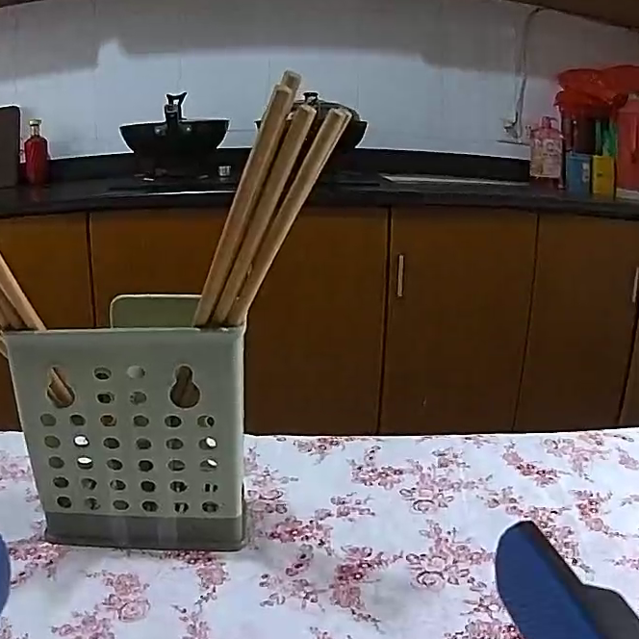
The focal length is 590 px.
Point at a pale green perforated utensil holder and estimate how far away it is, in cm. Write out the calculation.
Location: (131, 468)
Opposite edges: (124, 295), (126, 547)
Size in pixels = √((126 − 124)² + (547 − 295)²) = 252 px
True size ≈ 15.8 cm
Depth = focal length × true size ÷ size in pixels = 590 × 15.8 ÷ 252 = 37.0 cm
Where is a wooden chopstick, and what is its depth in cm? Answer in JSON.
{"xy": [286, 89], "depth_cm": 22.0}
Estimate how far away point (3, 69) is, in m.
1.805
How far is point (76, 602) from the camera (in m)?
0.306
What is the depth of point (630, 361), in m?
1.567
